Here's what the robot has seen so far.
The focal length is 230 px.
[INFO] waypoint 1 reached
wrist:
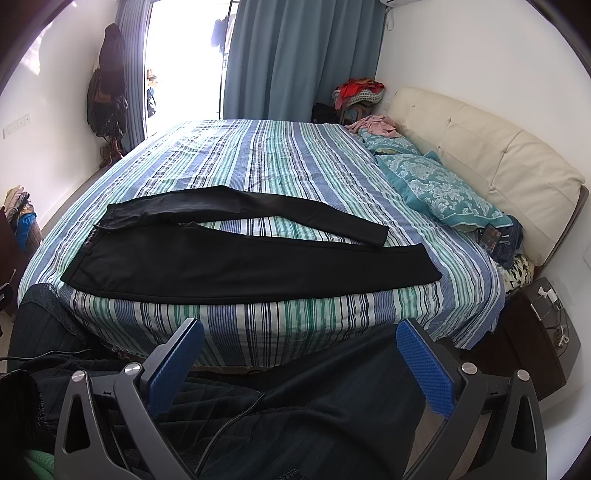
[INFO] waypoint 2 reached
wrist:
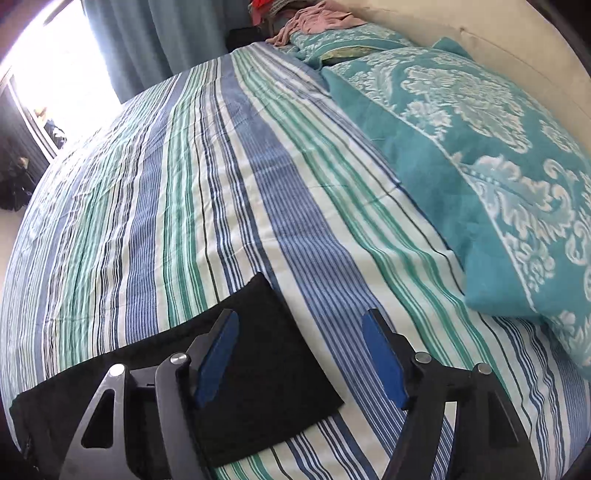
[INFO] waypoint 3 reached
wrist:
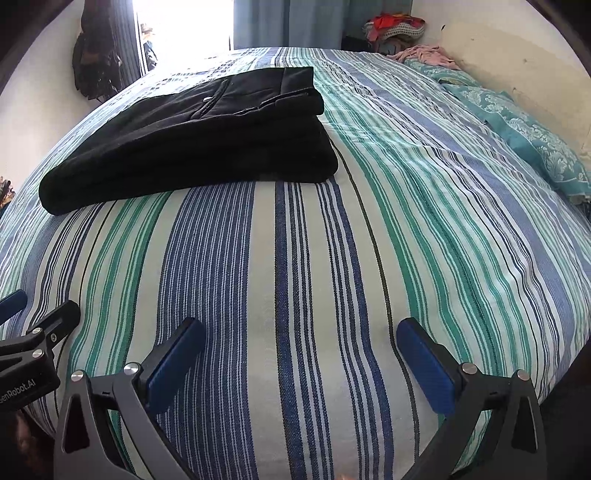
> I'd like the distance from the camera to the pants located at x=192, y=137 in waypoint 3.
0.131 m
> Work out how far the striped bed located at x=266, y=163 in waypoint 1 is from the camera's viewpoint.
0.942 m
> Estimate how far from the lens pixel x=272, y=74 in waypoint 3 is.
0.194 m
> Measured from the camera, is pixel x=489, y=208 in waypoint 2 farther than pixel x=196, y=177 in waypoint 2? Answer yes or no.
no
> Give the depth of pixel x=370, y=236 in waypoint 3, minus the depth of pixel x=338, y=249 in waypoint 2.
-0.069 m
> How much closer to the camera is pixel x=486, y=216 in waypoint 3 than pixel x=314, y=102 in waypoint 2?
0.175 m
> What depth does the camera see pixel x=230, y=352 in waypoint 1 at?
0.424 m
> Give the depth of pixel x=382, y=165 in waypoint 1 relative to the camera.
1.041 m
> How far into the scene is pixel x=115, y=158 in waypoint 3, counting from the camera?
0.121 m
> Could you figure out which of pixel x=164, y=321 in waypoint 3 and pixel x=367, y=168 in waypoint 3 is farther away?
pixel x=367, y=168 in waypoint 3
